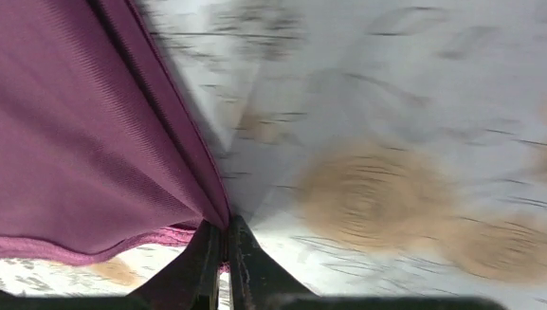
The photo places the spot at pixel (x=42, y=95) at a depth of 12.3 cm.
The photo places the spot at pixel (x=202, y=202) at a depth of 13.2 cm.
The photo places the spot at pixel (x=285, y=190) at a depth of 13.1 cm.
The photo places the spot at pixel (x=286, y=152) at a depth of 12.0 cm.
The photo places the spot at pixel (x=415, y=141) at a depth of 10.8 cm.
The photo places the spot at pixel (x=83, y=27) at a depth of 10.4 cm.
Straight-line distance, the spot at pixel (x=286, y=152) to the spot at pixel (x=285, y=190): 1.6 cm.
